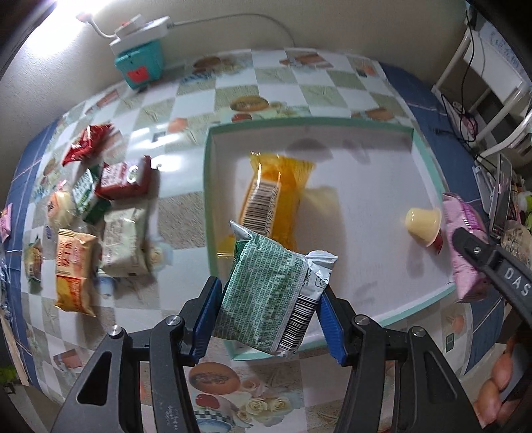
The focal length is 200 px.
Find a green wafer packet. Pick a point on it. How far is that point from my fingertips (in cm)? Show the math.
Where the fingertips would meet: at (264, 282), depth ~ 13.1 cm
Green wafer packet: at (274, 287), depth ~ 9.7 cm
Ahead = object depth - fingertip depth = 9.7 - 13.1 = -3.4 cm
Right of the fingertips ~ 0.5 cm
Down from the fingertips ~ -0.6 cm
Total distance = sqrt(ahead**2 + right**2 + down**2) = sqrt((-3.4)**2 + 0.5**2 + (-0.6)**2) = 3.5 cm
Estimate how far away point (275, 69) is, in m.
0.276
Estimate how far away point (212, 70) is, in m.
0.276
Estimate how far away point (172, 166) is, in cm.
21.8
